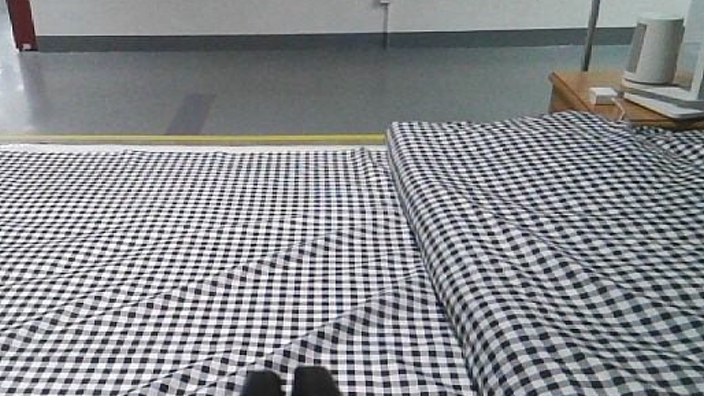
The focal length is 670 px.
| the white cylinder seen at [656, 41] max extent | 0.18 meters |
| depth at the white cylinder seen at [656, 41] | 1.81 meters |
